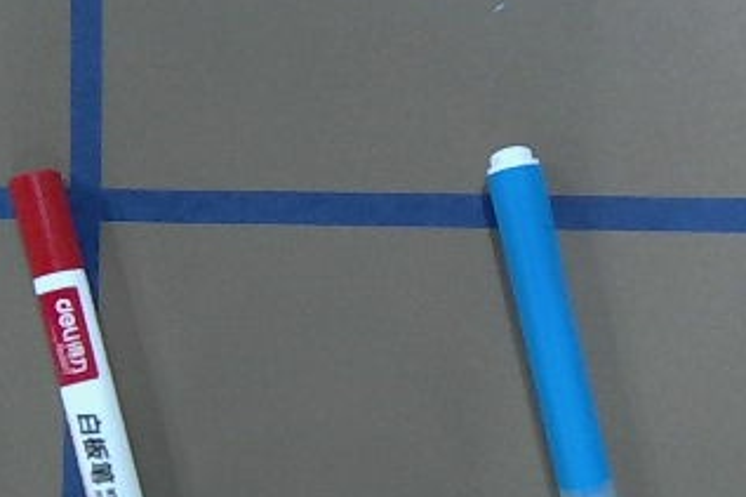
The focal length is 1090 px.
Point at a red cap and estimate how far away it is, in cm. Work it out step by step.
Position in the image: (41, 201)
Opposite edges: (33, 173), (57, 269)
Apparent span = √((57 - 33)² + (269 - 173)²) = 99 px
Physical span ≈ 2.9 cm
Depth = focal length · physical span / apparent span = 1090 · 2.9 / 99 = 31.9 cm
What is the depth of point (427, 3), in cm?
31.4
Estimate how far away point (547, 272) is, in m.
0.30
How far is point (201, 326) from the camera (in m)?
0.32
